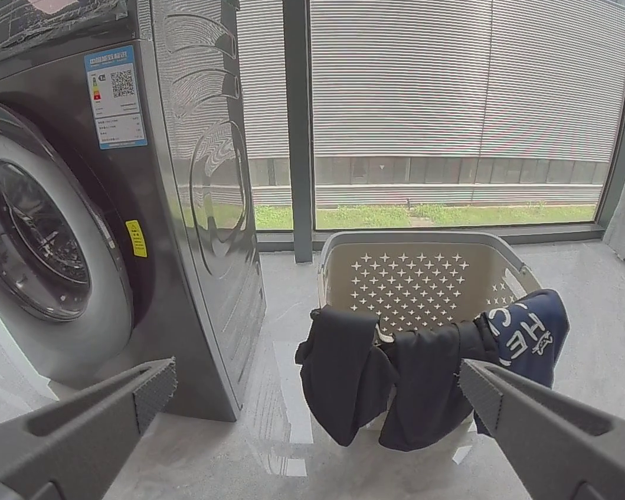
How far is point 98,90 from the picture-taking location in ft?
0.869

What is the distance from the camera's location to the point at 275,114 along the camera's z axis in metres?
0.991

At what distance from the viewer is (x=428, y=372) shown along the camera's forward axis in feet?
1.383

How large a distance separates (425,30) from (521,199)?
826 mm

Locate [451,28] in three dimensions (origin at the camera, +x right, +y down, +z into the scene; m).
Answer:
(0.486, -0.748, 0.836)

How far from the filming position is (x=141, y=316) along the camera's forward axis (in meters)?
0.445

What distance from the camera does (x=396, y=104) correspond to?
3.263ft

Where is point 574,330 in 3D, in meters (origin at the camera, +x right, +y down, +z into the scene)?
(0.799, 0.273, 0.767)

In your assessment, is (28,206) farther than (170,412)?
No

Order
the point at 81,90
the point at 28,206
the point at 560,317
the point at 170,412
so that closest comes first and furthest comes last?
the point at 81,90, the point at 560,317, the point at 28,206, the point at 170,412

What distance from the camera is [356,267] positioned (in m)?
0.663

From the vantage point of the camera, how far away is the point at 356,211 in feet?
4.025

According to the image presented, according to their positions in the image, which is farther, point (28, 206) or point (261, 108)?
point (261, 108)

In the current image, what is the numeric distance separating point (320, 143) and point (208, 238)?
2.423 feet

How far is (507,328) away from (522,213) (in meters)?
1.110

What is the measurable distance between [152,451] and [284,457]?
0.920 feet

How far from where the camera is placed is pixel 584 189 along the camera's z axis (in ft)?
3.776

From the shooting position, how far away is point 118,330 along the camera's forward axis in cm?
40.7

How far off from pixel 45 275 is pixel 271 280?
0.694 m

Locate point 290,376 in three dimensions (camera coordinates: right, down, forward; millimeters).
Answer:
(-53, 316, 744)

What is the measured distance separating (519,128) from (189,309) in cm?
128.7

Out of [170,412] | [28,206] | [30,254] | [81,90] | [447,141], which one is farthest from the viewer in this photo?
[447,141]

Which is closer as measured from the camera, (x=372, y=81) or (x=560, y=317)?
(x=560, y=317)
